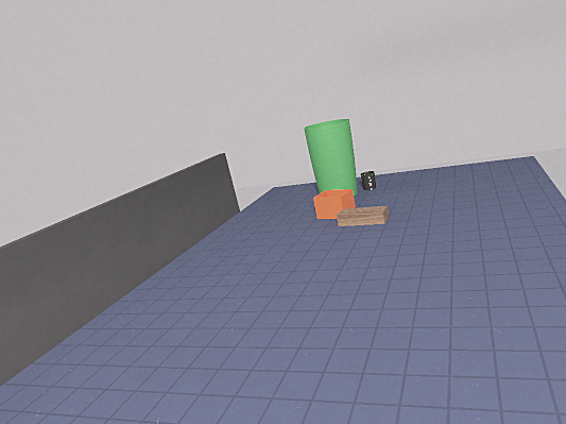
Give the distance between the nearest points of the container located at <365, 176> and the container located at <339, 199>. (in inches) 6.0 inches
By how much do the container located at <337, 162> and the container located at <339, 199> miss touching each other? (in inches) 2.8 inches
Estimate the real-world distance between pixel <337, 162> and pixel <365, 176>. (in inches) 4.0 inches
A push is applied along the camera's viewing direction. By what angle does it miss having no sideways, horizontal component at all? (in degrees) 75°
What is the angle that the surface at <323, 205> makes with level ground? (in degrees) 90°
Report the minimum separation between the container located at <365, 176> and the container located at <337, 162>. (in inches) 0.5 inches
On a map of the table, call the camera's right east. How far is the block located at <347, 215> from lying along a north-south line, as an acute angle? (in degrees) 61°
